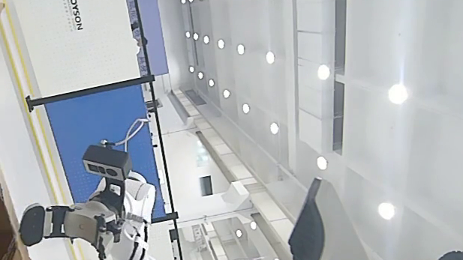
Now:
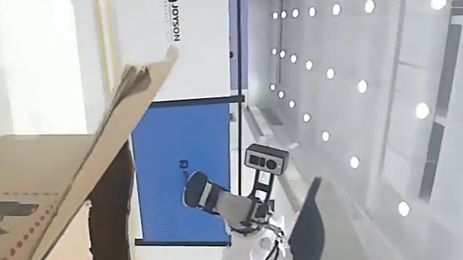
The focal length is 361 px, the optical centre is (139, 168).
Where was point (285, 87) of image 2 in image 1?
[203, 67]
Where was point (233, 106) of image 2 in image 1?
[150, 89]
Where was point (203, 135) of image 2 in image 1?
[124, 119]
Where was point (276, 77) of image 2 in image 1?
[193, 59]
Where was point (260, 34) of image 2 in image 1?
[173, 19]
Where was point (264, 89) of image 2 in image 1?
[184, 72]
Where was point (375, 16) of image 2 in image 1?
out of view
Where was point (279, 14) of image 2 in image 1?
out of view
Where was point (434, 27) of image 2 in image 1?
out of view
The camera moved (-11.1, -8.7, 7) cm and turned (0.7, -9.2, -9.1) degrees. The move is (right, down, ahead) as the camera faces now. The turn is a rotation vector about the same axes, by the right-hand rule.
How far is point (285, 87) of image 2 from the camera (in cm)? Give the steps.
Match in image 1: (203, 67)
Lens distortion: small
Corrected for the turn = (203, 67) rotated by (-0.7, 9.2, 9.1) degrees = (280, 84)
Parallax in x = 280 - 285 = -5 px, too small to triangulate
Depth ≈ 826.9 cm
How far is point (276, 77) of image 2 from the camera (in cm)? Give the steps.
Match in image 1: (193, 59)
Lens distortion: small
Corrected for the turn = (193, 59) rotated by (-0.7, 9.2, 9.1) degrees = (271, 74)
Parallax in x = 271 - 276 = -5 px, too small to triangulate
Depth ≈ 824.0 cm
